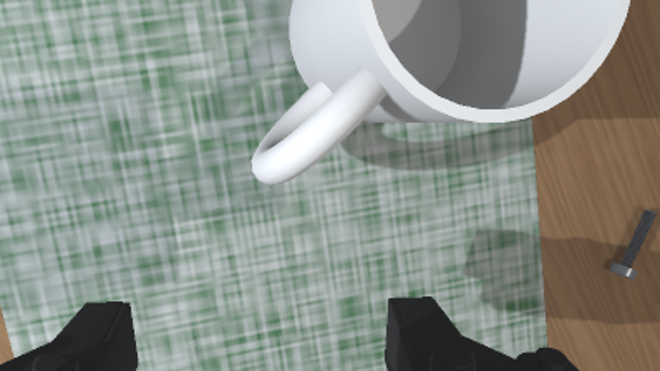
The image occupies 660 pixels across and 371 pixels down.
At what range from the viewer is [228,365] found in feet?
0.675

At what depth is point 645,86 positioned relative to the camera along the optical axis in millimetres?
235

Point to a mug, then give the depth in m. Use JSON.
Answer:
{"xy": [448, 24], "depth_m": 0.207}

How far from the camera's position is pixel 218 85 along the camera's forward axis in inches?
7.62

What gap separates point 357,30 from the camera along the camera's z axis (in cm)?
12.6

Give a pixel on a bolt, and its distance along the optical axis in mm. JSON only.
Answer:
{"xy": [634, 245], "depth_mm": 236}

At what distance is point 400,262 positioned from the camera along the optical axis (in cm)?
21.8

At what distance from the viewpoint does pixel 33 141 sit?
181mm

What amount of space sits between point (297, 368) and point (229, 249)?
0.056 metres

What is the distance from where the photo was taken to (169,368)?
20.0cm

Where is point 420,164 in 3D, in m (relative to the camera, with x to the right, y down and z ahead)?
(0.034, -0.008, 0.215)

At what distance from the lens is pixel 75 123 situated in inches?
7.21

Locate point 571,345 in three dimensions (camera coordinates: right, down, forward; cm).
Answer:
(10.3, 6.9, 24.2)

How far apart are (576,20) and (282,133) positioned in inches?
3.33
